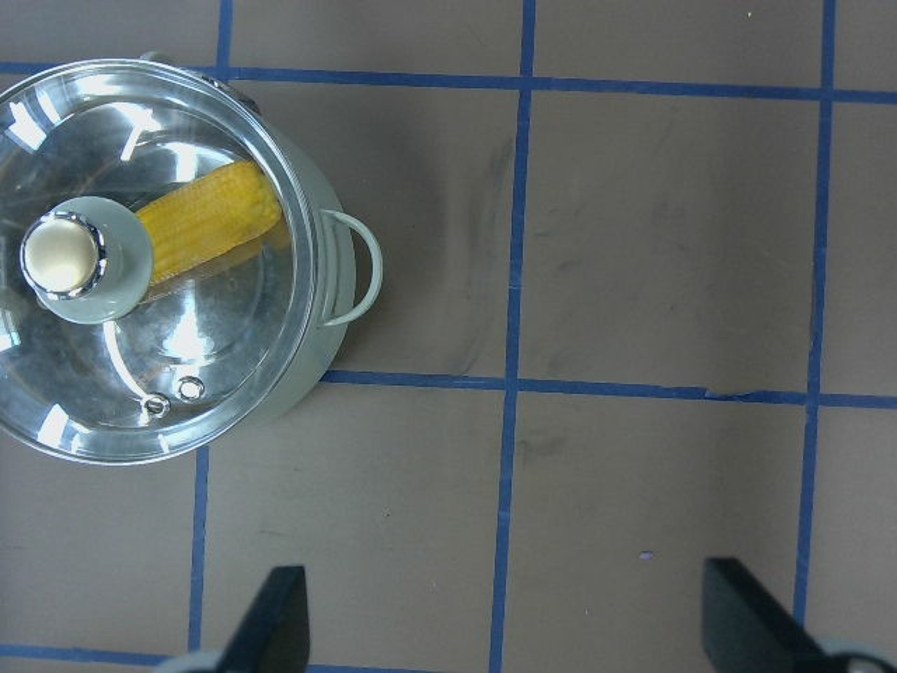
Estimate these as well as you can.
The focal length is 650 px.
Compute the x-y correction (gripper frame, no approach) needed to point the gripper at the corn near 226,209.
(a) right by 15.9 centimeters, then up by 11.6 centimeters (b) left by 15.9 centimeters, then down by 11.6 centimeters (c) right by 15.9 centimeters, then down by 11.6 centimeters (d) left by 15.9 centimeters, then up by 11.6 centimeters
(d) left by 15.9 centimeters, then up by 11.6 centimeters
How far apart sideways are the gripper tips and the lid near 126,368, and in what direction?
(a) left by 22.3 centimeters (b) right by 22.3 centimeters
(a) left by 22.3 centimeters
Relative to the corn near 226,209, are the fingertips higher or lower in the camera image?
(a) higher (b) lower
(b) lower
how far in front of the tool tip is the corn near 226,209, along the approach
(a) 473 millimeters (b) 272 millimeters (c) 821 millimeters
(b) 272 millimeters
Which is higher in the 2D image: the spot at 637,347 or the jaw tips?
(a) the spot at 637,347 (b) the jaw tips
(a) the spot at 637,347
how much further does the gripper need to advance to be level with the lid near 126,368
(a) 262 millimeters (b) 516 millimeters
(a) 262 millimeters
